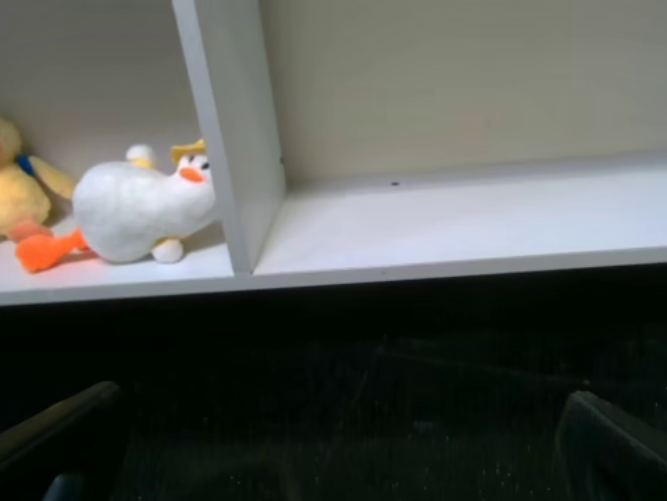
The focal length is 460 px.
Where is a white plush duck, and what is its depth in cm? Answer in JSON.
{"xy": [143, 208], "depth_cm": 32.9}
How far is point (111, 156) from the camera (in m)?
0.463
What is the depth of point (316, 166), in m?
0.481
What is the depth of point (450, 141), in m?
0.464
